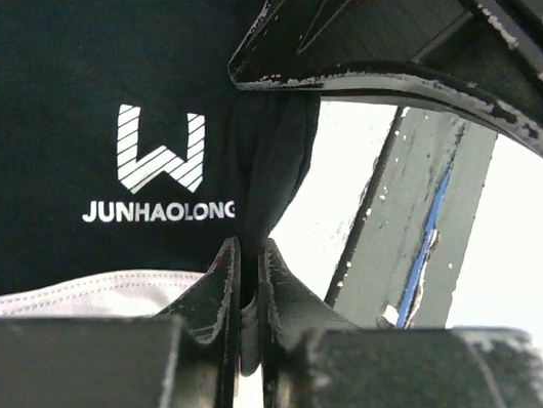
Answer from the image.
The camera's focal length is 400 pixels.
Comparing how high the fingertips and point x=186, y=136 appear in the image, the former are lower.
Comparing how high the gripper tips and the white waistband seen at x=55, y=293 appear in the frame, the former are higher.
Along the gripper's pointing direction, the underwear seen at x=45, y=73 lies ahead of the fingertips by 0.024 m.
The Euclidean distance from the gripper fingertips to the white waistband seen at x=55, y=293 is 0.066 m.
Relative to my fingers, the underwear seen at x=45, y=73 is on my left.
